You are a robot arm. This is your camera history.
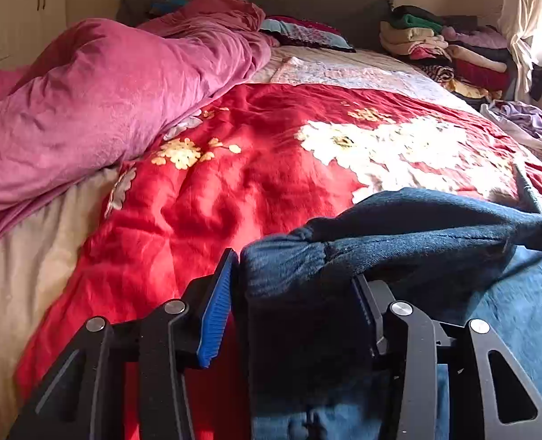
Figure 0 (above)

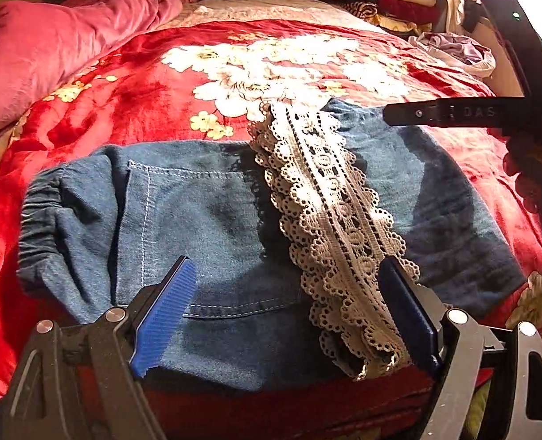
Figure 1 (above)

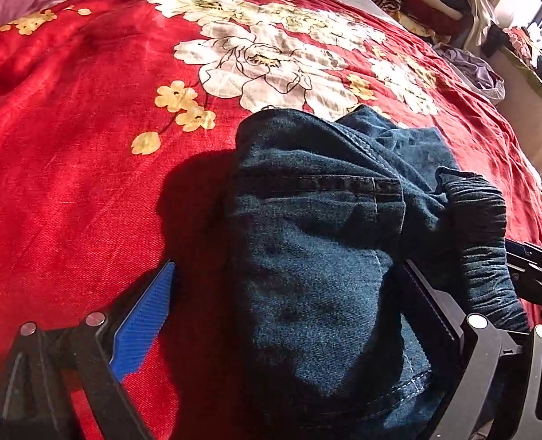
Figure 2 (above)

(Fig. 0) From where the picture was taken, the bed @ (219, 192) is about 29.5 cm away.
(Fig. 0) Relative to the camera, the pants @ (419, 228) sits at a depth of 11.5 cm.
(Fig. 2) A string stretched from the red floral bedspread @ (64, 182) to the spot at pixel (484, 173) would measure 36.4 cm.
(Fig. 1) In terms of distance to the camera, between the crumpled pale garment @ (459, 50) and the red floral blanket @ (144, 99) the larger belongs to the crumpled pale garment.
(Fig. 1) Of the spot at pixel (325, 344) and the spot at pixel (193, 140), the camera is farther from the spot at pixel (193, 140).
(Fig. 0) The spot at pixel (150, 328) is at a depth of 6.9 cm.
